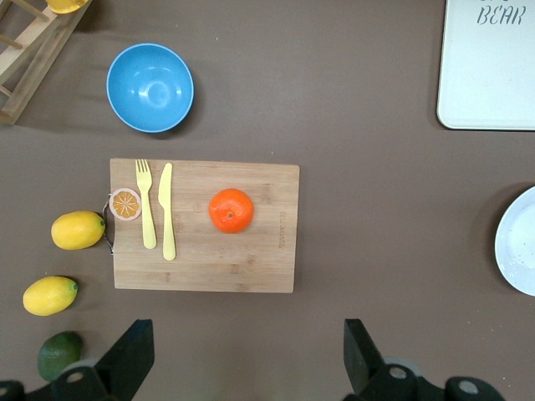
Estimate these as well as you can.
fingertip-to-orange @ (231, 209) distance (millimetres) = 365
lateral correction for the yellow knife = left
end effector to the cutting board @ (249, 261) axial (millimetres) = 425
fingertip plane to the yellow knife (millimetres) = 407
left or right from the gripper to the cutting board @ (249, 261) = left
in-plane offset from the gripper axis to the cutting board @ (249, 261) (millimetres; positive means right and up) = (-28, -80)
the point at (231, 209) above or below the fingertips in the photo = above
